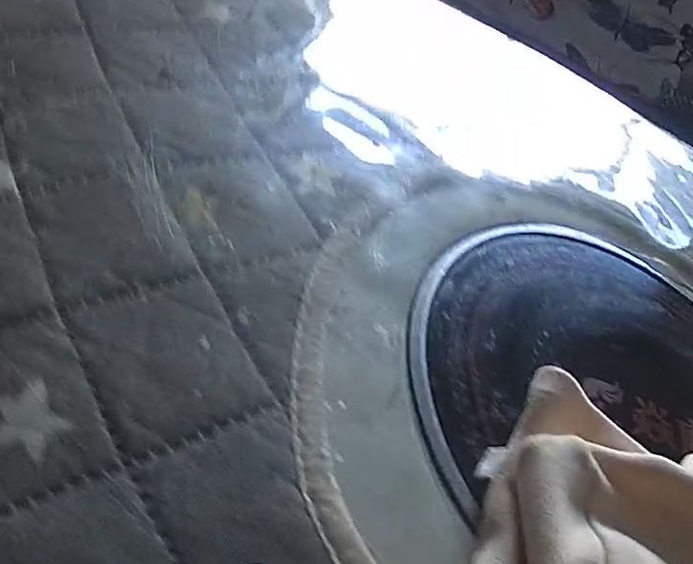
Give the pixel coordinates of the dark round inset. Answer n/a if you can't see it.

x=605, y=340

